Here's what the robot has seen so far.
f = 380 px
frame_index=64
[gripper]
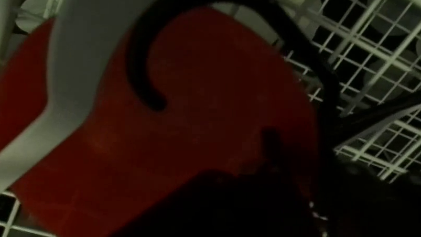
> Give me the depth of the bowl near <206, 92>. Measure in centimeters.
The depth is 13.7 cm.
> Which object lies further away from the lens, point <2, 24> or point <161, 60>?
That would be point <2, 24>.
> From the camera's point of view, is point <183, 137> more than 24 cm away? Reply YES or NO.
NO
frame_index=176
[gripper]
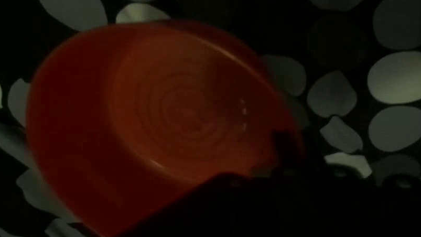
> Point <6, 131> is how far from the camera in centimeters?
I'd estimate 37.8 cm.
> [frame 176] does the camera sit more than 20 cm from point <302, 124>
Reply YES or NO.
YES
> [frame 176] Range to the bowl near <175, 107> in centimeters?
20.4 cm or so.
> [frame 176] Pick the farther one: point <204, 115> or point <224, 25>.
Point <224, 25> is farther.
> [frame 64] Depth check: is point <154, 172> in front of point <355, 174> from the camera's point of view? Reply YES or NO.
NO
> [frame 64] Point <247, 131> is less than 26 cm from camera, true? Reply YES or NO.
YES
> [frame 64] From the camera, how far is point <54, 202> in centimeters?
Its depth is about 15.0 cm.
